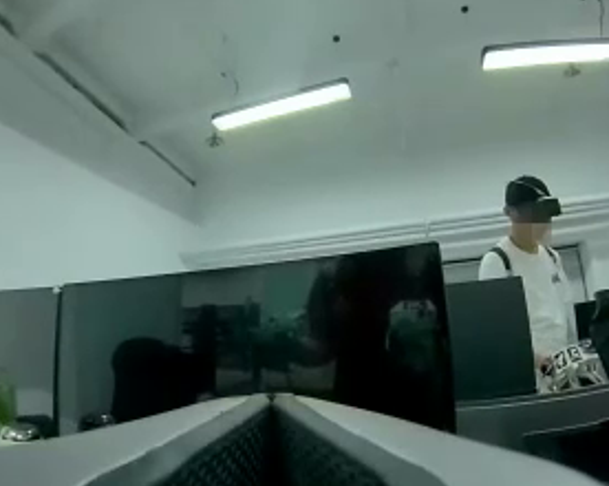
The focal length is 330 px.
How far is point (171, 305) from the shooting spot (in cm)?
42.8

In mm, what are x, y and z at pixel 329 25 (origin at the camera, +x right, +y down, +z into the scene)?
(237, -1784, 2448)

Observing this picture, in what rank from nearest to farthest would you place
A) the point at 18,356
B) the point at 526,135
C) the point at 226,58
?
1. the point at 18,356
2. the point at 226,58
3. the point at 526,135

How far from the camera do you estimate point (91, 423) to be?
1.455 ft

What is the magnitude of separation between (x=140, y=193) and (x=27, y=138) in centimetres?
137.6

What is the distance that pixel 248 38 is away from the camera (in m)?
2.527

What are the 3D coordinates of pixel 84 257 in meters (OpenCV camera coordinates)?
(-1.853, 0.135, 2.478)

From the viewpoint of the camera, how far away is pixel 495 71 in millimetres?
2708

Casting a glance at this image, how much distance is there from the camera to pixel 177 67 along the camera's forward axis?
9.024ft

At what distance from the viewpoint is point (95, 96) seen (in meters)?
2.802

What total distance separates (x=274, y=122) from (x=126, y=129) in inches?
65.18

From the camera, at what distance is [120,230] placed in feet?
9.637

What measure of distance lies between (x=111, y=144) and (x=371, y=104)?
2727mm

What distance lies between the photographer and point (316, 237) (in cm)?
347.4

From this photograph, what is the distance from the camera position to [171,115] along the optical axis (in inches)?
125.65

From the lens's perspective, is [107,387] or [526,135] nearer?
[107,387]

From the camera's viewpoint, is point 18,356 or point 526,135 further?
point 526,135

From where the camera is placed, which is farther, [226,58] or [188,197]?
[188,197]

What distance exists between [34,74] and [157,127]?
134.4cm

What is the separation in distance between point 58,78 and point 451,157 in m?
3.917

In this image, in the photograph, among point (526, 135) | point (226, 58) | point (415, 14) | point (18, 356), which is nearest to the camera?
point (18, 356)

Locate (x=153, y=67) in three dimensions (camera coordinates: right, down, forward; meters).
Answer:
(-1.402, -1.657, 2.710)

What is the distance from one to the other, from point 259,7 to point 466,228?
2.653m
